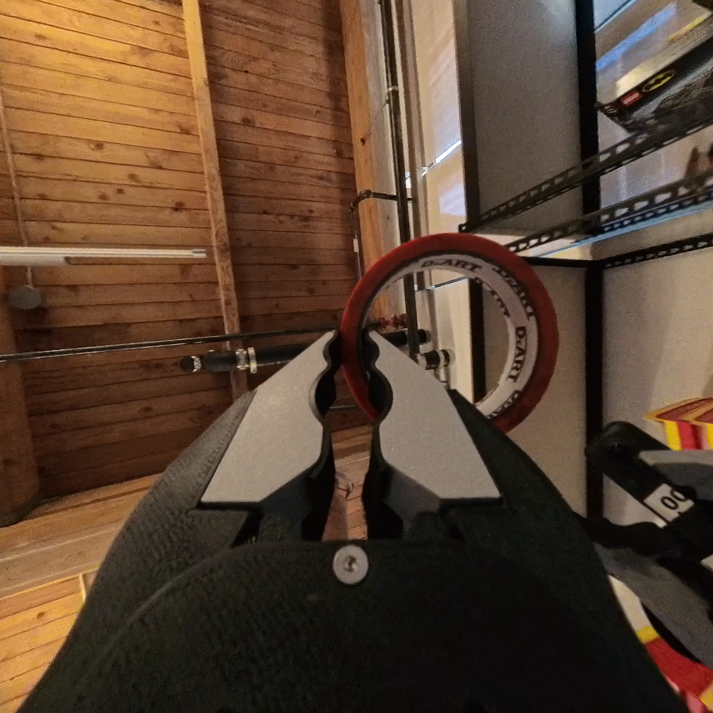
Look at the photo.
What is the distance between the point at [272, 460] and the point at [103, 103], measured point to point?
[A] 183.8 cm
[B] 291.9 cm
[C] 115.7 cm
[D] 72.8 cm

B

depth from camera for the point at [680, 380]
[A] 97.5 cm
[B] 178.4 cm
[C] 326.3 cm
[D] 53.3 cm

A

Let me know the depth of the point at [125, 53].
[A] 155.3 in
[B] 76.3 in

B

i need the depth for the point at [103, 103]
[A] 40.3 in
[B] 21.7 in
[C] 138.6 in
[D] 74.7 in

D

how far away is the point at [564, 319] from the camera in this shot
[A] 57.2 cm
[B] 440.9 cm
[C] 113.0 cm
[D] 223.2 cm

C

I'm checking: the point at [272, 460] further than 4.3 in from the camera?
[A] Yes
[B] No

B

